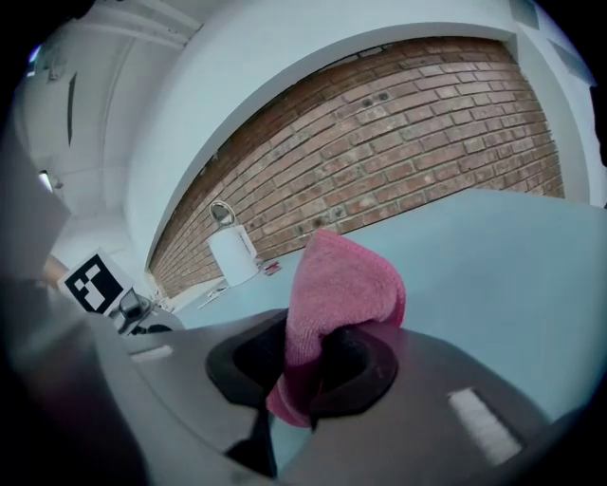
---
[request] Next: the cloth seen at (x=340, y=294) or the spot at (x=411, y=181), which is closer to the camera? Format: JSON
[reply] {"result": "cloth seen at (x=340, y=294)"}
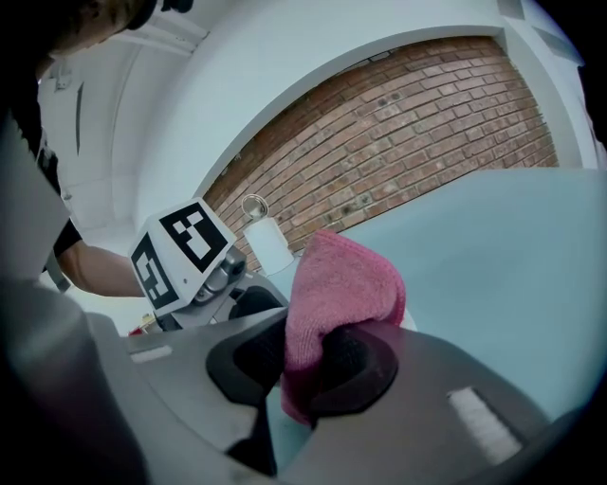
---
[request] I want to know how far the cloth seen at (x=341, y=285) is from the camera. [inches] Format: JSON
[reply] {"result_in": 3.3}
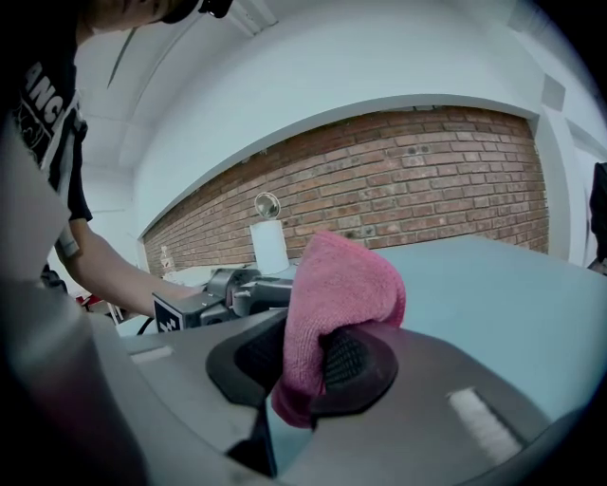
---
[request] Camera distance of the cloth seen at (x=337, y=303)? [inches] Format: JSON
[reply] {"result_in": 3.2}
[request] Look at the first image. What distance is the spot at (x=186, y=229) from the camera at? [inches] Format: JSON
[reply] {"result_in": 38.6}
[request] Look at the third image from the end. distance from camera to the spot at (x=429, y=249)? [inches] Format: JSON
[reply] {"result_in": 7.9}
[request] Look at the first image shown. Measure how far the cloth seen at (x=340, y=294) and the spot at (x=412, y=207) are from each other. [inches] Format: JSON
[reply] {"result_in": 21.0}
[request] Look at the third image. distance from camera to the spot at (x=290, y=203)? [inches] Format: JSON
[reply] {"result_in": 29.9}
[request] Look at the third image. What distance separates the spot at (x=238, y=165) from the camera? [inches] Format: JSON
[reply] {"result_in": 33.6}
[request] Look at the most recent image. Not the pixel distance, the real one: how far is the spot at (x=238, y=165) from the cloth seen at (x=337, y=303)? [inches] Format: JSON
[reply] {"result_in": 41.5}
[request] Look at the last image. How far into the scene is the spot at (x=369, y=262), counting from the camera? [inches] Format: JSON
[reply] {"result_in": 3.5}
